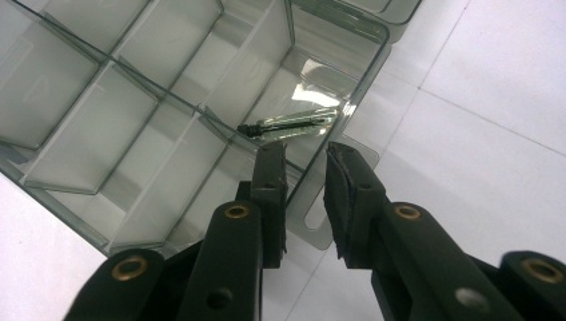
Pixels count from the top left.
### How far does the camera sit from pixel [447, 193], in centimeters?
That's 13.4 cm.

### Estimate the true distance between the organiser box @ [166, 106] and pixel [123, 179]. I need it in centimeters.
Best guess: 4.6 cm.

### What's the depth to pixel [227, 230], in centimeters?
It's roughly 6.5 cm from the lens.

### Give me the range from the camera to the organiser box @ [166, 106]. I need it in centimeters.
15.9 cm from the camera.

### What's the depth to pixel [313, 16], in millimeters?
Looks like 157 mm.

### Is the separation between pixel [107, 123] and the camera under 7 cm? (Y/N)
N.

